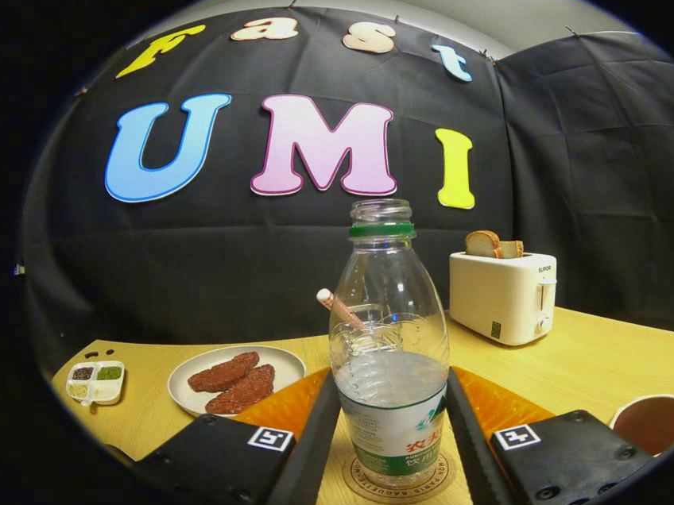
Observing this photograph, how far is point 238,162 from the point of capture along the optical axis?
19.30 inches

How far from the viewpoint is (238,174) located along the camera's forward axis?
49.2 centimetres

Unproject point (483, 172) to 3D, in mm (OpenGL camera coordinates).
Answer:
(475, 321, -738)

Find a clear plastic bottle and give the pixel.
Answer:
[390, 349]

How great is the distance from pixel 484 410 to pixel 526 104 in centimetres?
128.6

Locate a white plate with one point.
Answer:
[187, 389]

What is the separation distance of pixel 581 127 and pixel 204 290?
1321 mm

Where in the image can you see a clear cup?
(378, 318)

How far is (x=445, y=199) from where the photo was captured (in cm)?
67.4

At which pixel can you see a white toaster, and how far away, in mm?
[503, 295], 339 mm

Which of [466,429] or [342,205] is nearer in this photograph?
[466,429]

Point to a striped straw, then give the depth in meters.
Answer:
[338, 306], 0.113 meters

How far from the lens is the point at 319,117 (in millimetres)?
544

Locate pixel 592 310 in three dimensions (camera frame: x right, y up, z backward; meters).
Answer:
(0.859, -0.228, -0.549)

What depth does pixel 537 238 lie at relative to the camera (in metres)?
0.760

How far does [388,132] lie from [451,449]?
2.389ft

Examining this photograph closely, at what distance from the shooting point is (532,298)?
1.018ft

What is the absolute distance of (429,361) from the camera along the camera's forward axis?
0.099 m

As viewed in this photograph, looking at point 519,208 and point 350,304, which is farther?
point 519,208

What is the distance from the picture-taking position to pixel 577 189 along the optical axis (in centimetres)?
60.5

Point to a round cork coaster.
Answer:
(398, 492)

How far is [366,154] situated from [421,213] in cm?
22.5
